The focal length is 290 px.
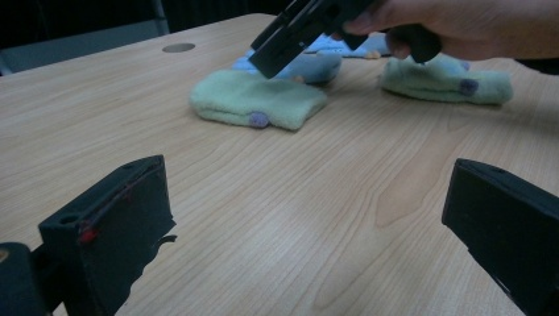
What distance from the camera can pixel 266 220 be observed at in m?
0.164

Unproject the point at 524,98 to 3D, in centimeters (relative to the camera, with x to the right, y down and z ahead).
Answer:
(24.0, -5.9, 27.8)

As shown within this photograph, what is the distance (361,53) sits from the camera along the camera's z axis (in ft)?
1.214

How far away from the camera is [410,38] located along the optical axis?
0.233m

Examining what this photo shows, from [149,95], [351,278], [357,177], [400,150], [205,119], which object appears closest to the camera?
[351,278]

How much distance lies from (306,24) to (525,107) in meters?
0.223

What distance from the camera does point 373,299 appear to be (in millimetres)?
126

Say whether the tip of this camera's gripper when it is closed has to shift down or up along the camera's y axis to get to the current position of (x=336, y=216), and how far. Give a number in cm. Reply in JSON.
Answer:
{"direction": "down", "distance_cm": 2.6}

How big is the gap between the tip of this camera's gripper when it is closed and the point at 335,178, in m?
0.083

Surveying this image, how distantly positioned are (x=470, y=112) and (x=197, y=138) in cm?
24.3

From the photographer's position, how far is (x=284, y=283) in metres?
0.133

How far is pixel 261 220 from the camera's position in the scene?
164mm

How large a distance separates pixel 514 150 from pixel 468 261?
0.400 ft

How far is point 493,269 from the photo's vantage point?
0.244ft

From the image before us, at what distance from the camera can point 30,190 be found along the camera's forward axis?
0.190 meters

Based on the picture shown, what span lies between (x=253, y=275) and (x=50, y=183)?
160 millimetres

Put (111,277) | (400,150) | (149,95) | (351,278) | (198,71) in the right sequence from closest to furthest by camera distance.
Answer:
(111,277) < (351,278) < (400,150) < (149,95) < (198,71)

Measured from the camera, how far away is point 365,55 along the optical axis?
369 mm

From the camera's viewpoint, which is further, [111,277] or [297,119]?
[297,119]

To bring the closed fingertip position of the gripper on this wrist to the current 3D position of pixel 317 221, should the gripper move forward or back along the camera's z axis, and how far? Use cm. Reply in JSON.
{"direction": "forward", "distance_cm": 4.9}

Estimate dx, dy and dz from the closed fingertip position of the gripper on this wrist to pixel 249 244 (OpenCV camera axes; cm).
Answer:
(-2.5, 3.8, 3.8)

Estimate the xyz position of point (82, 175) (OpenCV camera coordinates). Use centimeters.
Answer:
(-13.9, 1.2, 20.0)

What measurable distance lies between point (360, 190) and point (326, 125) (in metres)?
0.080

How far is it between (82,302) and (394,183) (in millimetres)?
172

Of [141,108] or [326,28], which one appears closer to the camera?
[326,28]

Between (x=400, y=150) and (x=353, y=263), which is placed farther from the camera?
(x=400, y=150)

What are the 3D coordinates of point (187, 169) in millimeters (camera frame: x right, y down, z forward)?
(-65, 8, 203)
